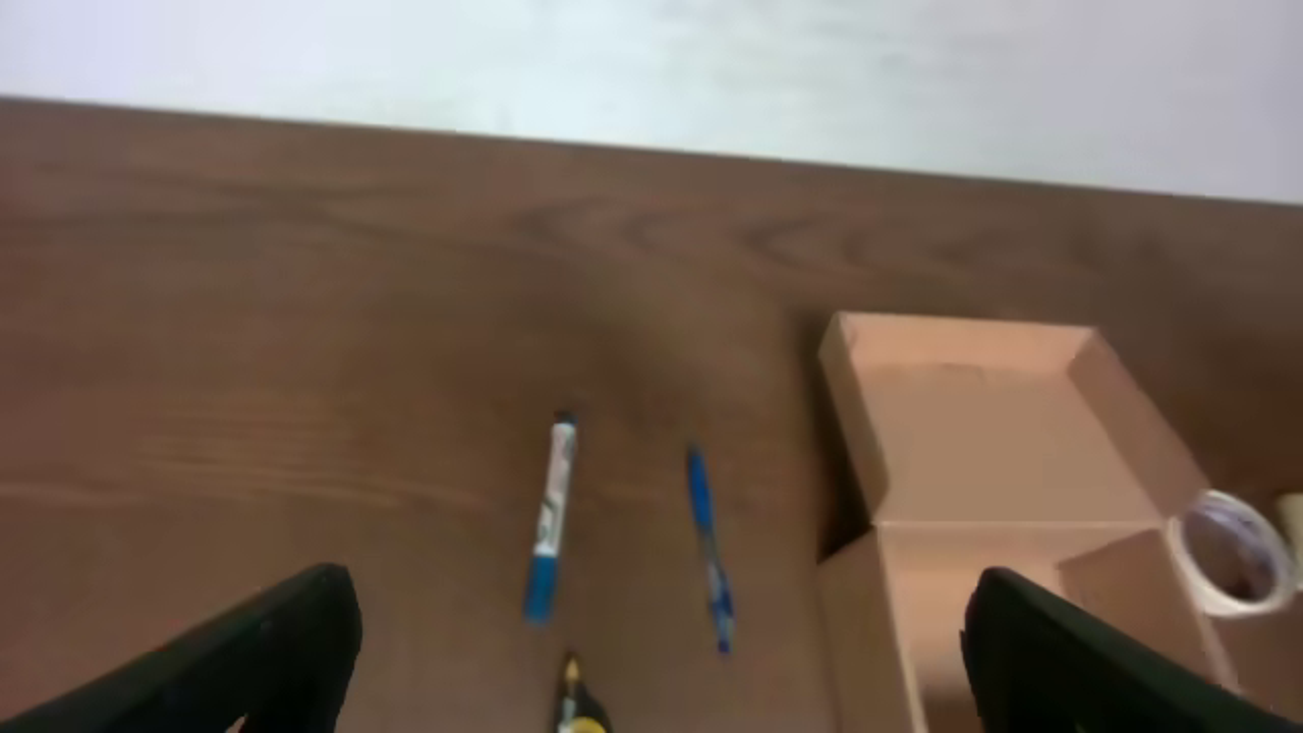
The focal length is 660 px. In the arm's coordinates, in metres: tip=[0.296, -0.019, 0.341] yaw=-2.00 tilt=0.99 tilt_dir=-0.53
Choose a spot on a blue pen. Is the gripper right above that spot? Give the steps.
Blue pen: at (699, 487)
Where the gripper would land: (568, 716)
Error right in the image ≈ 0.083 m
Error up in the image ≈ 0.147 m
Image right, in the arm's axes = (cos(yaw), sin(yaw)) = (cos(-2.00), sin(-2.00)) = (-0.416, -0.909)
Image up, in the arm's axes = (-sin(yaw), cos(yaw)) = (0.909, -0.416)
Move = error right × image right + error up × image up = 0.083 × (-0.416, -0.909) + 0.147 × (0.909, -0.416) = (0.099, -0.137) m
Target = tip + move = (0.296, -0.019) + (0.099, -0.137) = (0.395, -0.156) m
Length of the move = √(0.099² + (-0.137)²) = 0.169 m
Lined up (within 0.02 m)? 0.169 ≥ 0.02, so no
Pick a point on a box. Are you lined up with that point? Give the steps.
Box: at (1029, 475)
Where the gripper would land: (568, 716)
Error right in the image ≈ 0.273 m
Error up in the image ≈ 0.130 m
Image right, in the arm's axes = (cos(yaw), sin(yaw)) = (cos(-2.00), sin(-2.00)) = (-0.416, -0.909)
Image up, in the arm's axes = (-sin(yaw), cos(yaw)) = (0.909, -0.416)
Move = error right × image right + error up × image up = 0.273 × (-0.416, -0.909) + 0.130 × (0.909, -0.416) = (0.005, -0.302) m
Target = tip + move = (0.296, -0.019) + (0.005, -0.302) = (0.301, -0.321) m
Length of the move = √(0.005² + (-0.302)²) = 0.302 m
Lined up (within 0.02 m)? 0.302 ≥ 0.02, so no
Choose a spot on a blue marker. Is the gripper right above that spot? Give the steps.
Blue marker: at (544, 560)
Where the gripper would land: (568, 716)
Error right in the image ≈ -0.021 m
Error up in the image ≈ 0.089 m
Image right, in the arm's axes = (cos(yaw), sin(yaw)) = (cos(-2.00), sin(-2.00)) = (-0.416, -0.909)
Image up, in the arm's axes = (-sin(yaw), cos(yaw)) = (0.909, -0.416)
Move = error right × image right + error up × image up = -0.021 × (-0.416, -0.909) + 0.089 × (0.909, -0.416) = (0.090, -0.018) m
Target = tip + move = (0.296, -0.019) + (0.090, -0.018) = (0.386, -0.037) m
Length of the move = √(0.090² + (-0.018)²) = 0.092 m
Lined up (within 0.02 m)? 0.092 ≥ 0.02, so no
